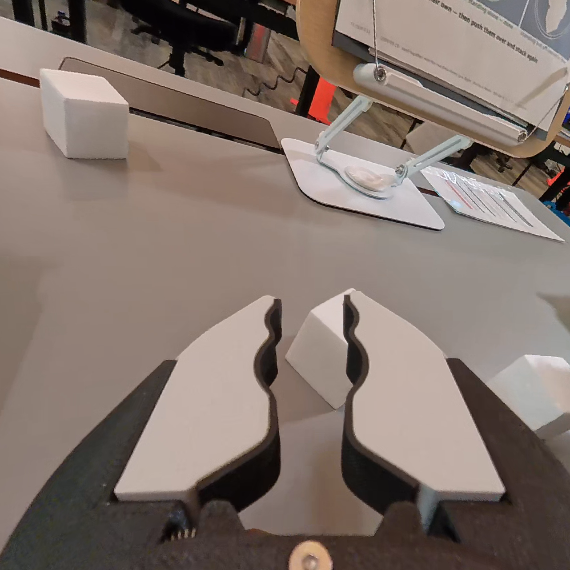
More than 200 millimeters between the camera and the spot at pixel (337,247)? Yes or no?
yes
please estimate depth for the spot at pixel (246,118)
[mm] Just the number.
548
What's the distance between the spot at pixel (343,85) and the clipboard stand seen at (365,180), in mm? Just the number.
172
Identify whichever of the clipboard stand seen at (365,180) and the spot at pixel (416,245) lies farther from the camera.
clipboard stand seen at (365,180)
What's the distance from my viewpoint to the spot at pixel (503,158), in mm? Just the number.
4550
